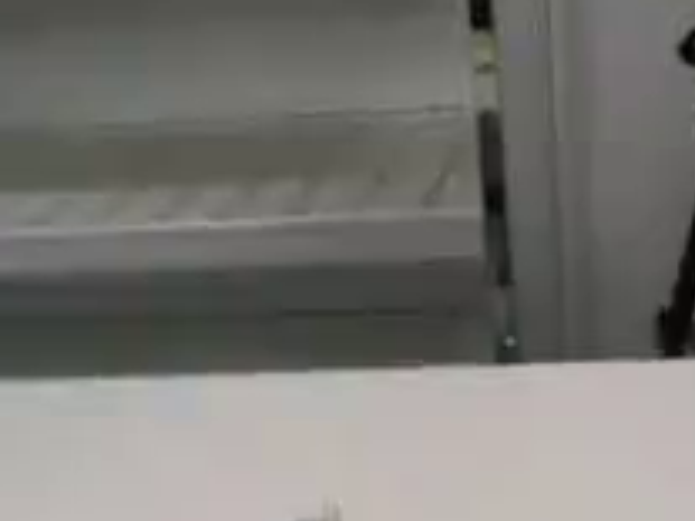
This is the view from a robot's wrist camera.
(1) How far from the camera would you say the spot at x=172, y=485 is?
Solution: Approximately 41.6 cm.
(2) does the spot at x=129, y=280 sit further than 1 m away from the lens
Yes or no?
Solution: Yes.
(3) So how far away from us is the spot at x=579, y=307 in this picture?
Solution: Approximately 136.1 cm.
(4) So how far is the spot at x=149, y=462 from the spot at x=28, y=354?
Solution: Approximately 102.8 cm.
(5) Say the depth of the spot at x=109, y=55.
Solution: Approximately 132.6 cm.
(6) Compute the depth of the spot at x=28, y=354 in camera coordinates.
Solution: Approximately 141.7 cm.
